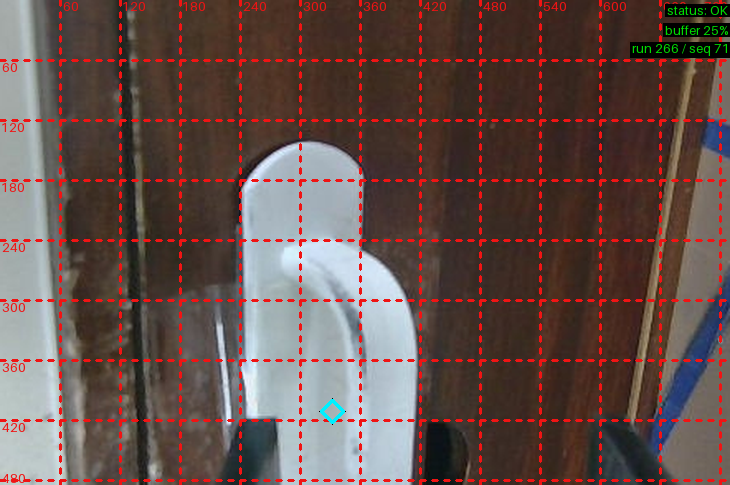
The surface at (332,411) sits three centimetres from the gripper's fingertips.
